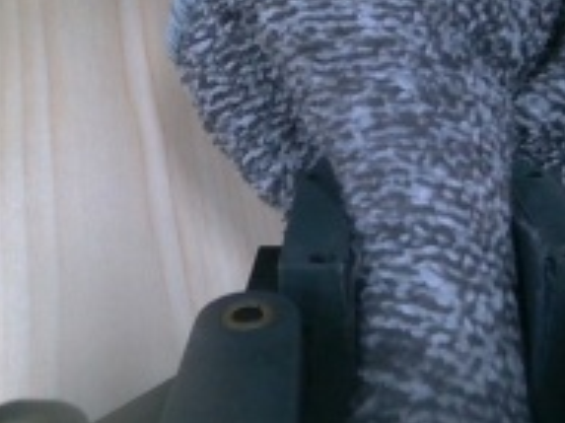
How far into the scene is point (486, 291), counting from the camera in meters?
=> 0.075
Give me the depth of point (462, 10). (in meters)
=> 0.086
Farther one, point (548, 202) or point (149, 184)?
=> point (149, 184)
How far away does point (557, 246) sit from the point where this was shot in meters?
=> 0.072
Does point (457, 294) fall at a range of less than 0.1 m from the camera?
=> Yes.
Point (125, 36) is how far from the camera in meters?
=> 0.156
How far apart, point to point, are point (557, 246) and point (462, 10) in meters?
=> 0.036
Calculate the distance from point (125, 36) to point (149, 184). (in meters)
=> 0.039
